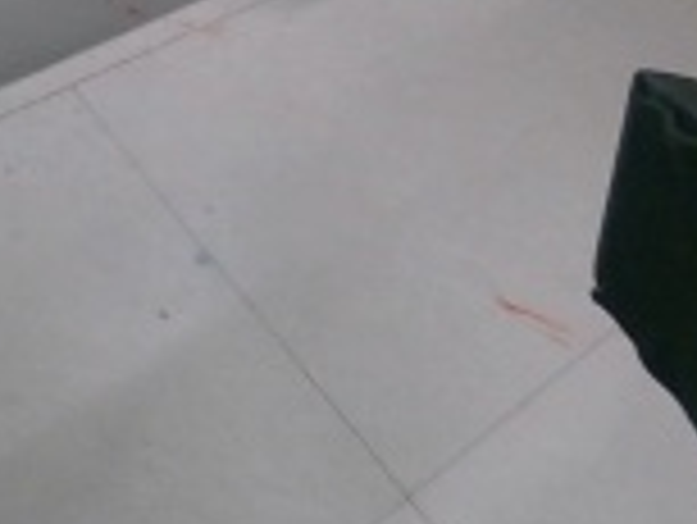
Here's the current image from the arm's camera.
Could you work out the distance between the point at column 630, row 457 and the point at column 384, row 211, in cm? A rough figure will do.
It's about 6 centimetres.

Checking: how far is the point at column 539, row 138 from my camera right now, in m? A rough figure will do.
0.20 metres or so.

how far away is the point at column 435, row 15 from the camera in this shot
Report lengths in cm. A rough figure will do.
21 centimetres, roughly.

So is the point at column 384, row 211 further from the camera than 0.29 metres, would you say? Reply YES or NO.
NO

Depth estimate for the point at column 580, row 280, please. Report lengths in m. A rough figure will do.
Estimated at 0.18 metres.

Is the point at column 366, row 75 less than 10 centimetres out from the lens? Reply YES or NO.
NO

